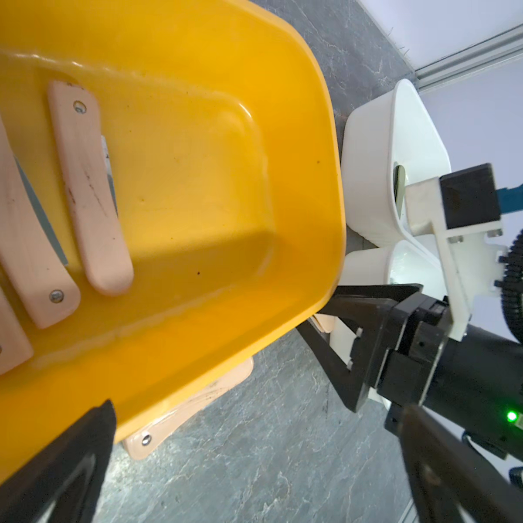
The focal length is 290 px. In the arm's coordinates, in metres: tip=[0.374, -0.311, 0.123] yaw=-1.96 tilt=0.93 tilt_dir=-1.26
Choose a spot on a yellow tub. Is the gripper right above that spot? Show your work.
Yellow tub: at (201, 75)
Spot straight below the gripper: (179, 392)
Gap right in the image ≈ 0.042 m
Gap up in the image ≈ 0.173 m
Image right, in the arm's axes = (cos(yaw), sin(yaw)) = (cos(-1.96), sin(-1.96)) = (-0.379, -0.925)
Image up, in the arm's axes = (-sin(yaw), cos(yaw)) = (0.925, -0.379)
Move = gap right × image right + gap up × image up = 0.042 × (-0.379, -0.925) + 0.173 × (0.925, -0.379) = (0.144, -0.104) m
Goal = tip + move = (0.374, -0.311) + (0.144, -0.104) = (0.518, -0.415) m
Distance to move = √(0.144² + (-0.104)²) = 0.178 m
Lined up (within 0.02 m)? 0.178 ≥ 0.02, so no
